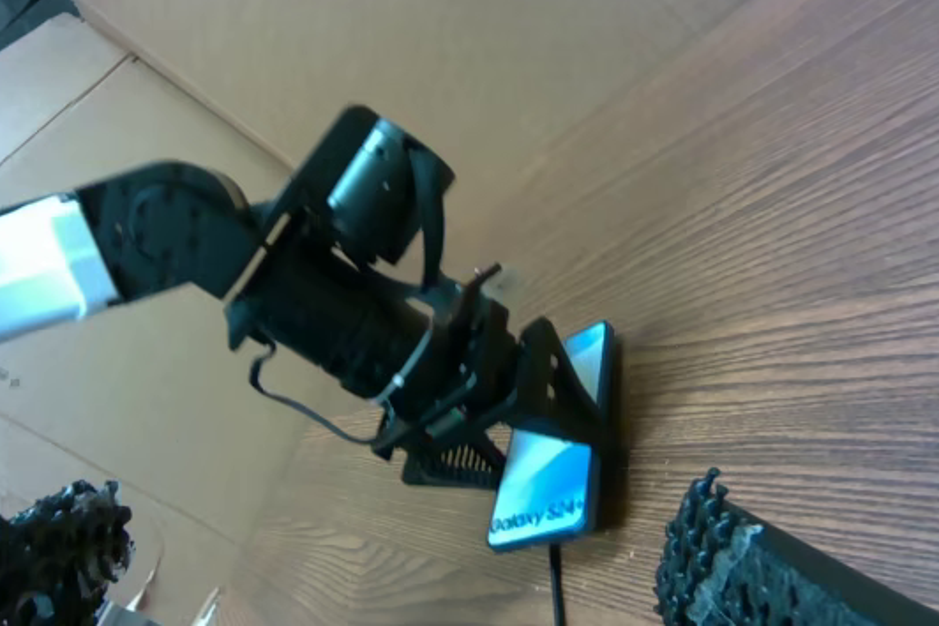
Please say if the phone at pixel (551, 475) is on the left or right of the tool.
Right
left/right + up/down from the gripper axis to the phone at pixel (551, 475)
Right: 8.6 centimetres; down: 15.2 centimetres
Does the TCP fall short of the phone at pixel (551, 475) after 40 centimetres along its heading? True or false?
False
